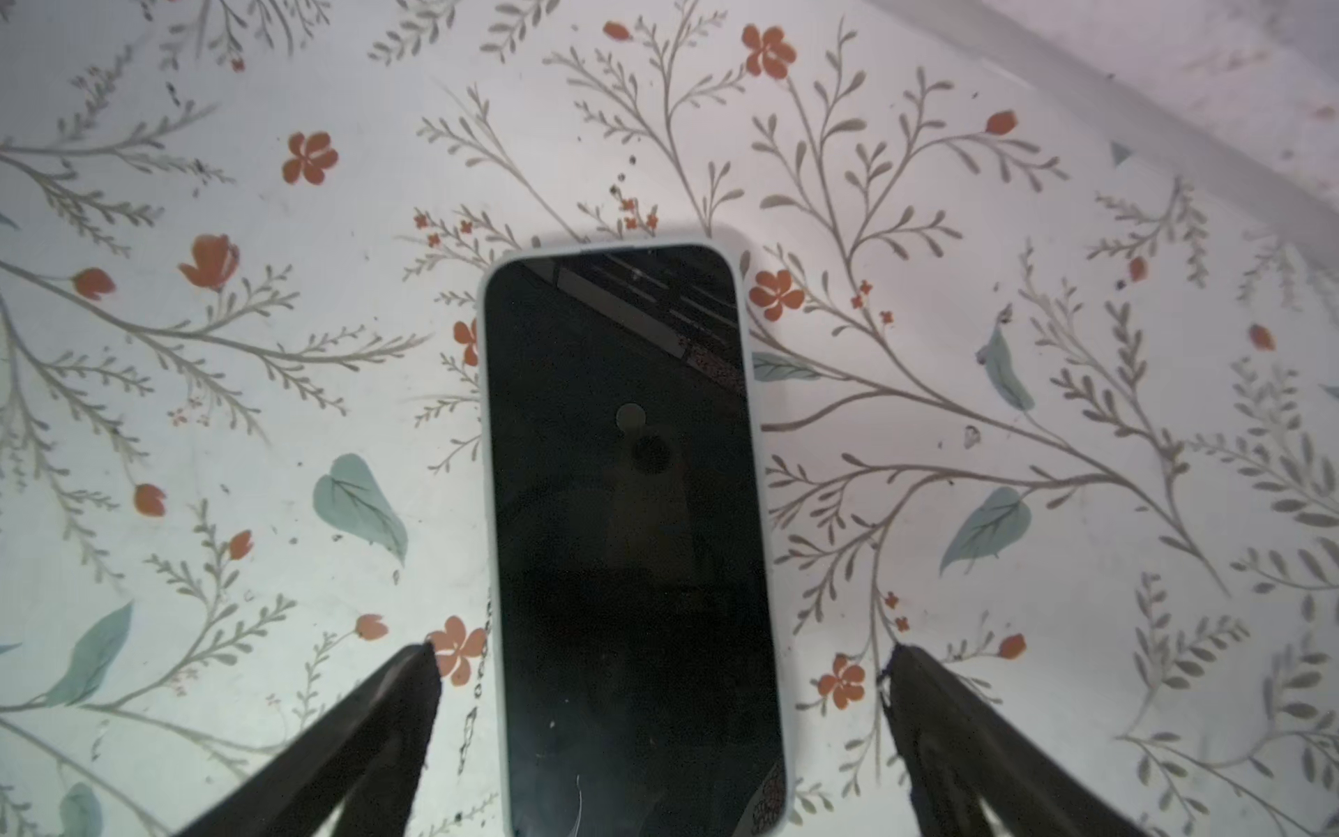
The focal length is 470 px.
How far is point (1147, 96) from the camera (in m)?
0.168
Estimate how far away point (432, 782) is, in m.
0.125
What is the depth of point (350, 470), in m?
0.132
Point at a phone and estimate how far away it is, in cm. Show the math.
Pixel: (634, 646)
Edges: (493, 555), (764, 535)
Span in pixels = √((764 − 493)² + (555 − 535)²) = 272 px
Physical span ≈ 7.4 cm
Distance from the camera = focal length × physical span ÷ span in pixels = 470 × 7.4 ÷ 272 = 12.8 cm
